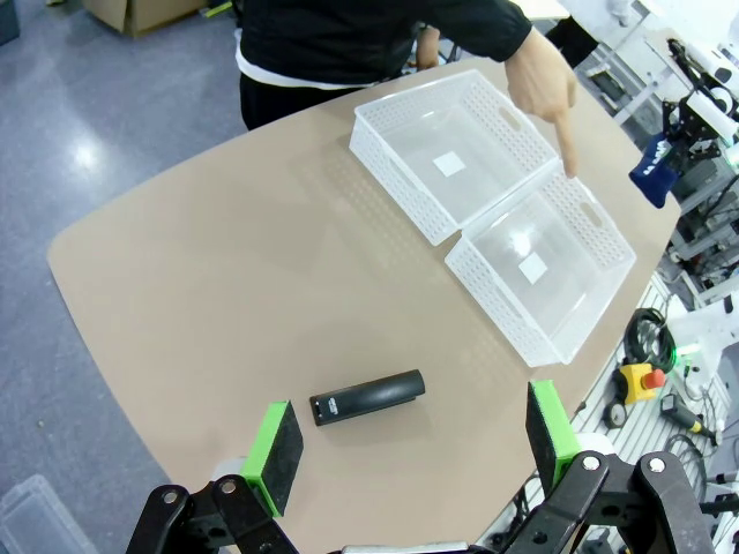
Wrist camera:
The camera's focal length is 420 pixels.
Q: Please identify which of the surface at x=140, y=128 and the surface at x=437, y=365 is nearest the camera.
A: The surface at x=437, y=365.
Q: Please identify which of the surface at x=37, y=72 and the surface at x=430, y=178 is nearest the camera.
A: The surface at x=430, y=178.
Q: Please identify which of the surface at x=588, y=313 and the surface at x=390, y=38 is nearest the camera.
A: The surface at x=588, y=313.
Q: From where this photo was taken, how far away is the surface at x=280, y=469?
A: 115 mm.
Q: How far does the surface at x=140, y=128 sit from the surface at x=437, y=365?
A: 1633 mm.
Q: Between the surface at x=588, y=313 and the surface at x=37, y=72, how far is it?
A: 2449 mm.
